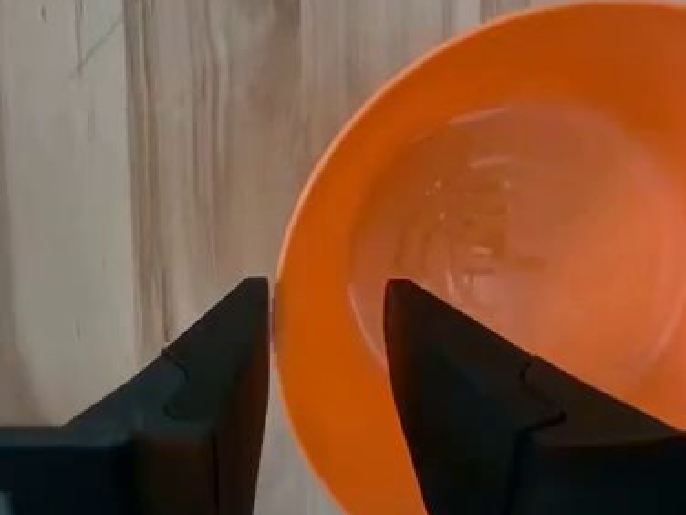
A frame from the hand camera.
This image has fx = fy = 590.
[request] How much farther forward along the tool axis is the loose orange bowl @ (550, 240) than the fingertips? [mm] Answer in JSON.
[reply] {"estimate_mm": 39}
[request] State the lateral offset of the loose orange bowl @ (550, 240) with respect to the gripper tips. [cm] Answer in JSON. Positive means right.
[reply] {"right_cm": 6}
